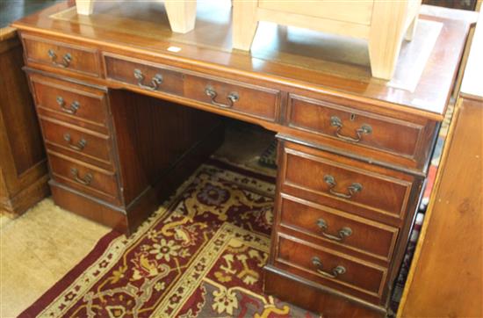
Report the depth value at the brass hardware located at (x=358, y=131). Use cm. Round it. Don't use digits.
One hundred eighty centimetres
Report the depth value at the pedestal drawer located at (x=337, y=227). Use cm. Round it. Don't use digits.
One hundred ninety-seven centimetres
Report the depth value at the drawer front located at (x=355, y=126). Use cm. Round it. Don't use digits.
One hundred eighty-one centimetres
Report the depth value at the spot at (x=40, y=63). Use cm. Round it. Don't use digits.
Two hundred nineteen centimetres
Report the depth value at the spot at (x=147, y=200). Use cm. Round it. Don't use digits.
Two hundred forty-nine centimetres
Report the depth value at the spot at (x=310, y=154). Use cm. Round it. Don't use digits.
One hundred eighty-nine centimetres
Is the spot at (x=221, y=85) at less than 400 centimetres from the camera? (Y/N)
Y
